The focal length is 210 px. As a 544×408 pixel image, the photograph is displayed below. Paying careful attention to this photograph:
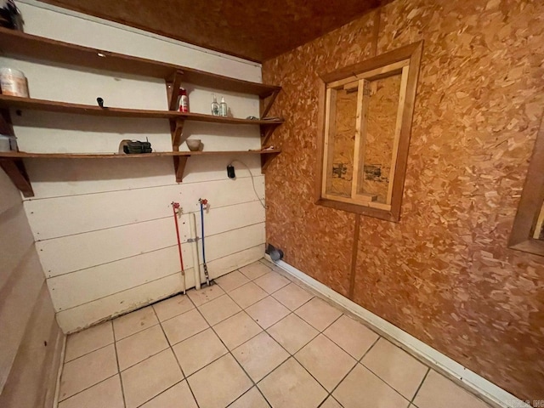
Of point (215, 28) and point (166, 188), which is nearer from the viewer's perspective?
point (215, 28)

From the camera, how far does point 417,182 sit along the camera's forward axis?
1338 mm

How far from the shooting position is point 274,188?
8.02 ft

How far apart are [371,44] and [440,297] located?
5.60 ft

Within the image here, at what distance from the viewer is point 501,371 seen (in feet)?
3.86

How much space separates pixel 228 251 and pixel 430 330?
1890mm

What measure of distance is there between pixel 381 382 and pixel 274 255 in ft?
4.74

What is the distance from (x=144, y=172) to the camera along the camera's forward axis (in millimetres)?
1773

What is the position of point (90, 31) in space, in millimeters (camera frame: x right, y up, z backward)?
(-1217, 1160, -1428)

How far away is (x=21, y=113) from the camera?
4.28 feet

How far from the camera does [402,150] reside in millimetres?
1357

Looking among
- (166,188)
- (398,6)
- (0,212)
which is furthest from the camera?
(166,188)

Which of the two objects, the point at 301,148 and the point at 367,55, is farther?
the point at 301,148

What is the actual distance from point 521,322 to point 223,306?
195cm

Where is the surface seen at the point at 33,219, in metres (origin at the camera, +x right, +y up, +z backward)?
(-1.59, -0.10, -1.42)

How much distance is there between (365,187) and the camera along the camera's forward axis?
5.61 ft

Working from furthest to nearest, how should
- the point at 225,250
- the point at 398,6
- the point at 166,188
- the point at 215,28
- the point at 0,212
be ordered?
the point at 225,250, the point at 166,188, the point at 215,28, the point at 398,6, the point at 0,212

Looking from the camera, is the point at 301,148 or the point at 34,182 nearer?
the point at 34,182

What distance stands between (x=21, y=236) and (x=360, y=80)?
2.40m

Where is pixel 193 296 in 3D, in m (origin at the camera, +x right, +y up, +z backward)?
(-0.78, -0.91, -2.11)

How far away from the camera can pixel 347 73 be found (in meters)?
1.57

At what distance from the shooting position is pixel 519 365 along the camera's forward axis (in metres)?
1.12

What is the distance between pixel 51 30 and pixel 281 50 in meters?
1.62
